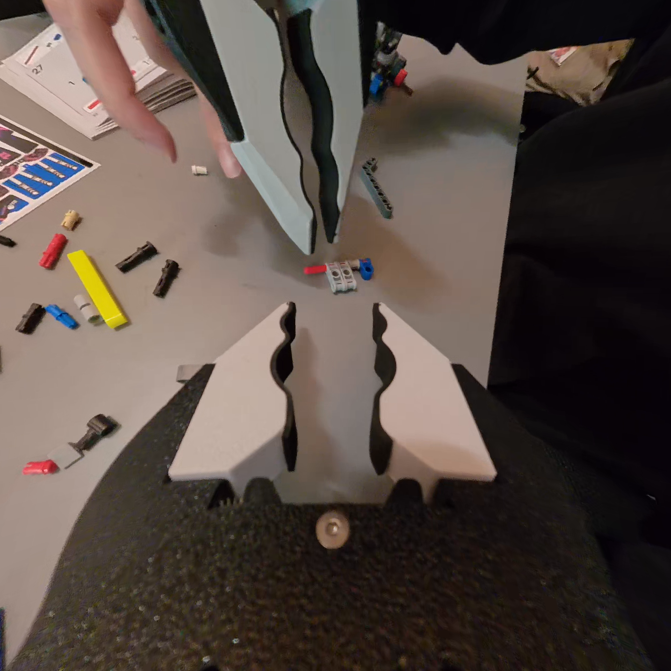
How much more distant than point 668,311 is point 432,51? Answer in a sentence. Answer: Point 432,51 is 23.7 centimeters farther back.
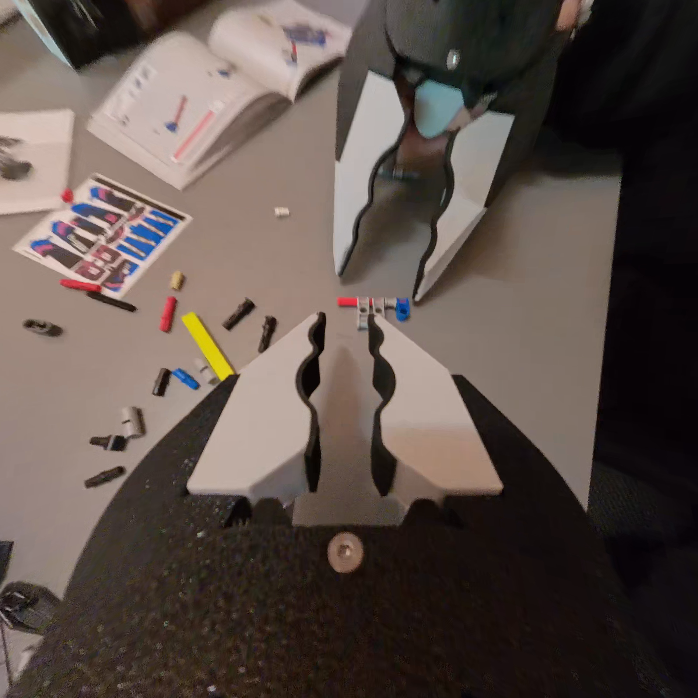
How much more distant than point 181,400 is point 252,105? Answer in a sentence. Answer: Point 252,105 is 6.6 centimeters farther back.
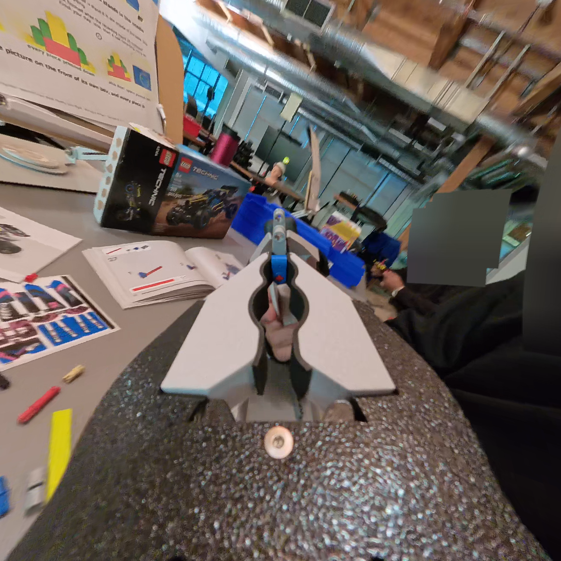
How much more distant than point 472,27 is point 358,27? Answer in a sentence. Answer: Point 358,27 is 51.5 centimeters farther back.
